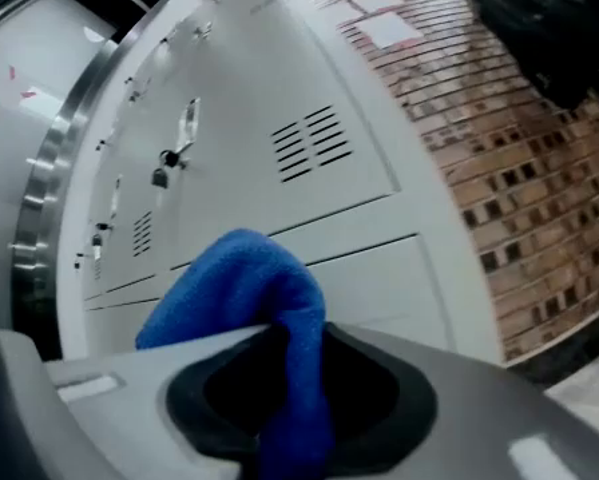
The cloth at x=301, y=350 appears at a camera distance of 10 centimetres.
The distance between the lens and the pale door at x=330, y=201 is 15 centimetres.
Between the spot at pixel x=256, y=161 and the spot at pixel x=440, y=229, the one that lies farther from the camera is the spot at pixel x=256, y=161.
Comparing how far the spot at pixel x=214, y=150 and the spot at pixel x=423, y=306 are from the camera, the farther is the spot at pixel x=214, y=150.
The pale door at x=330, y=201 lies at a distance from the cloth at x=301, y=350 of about 10 centimetres.
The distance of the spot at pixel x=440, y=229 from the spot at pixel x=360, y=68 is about 17 centimetres.
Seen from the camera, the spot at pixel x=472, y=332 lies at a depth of 10 centimetres.
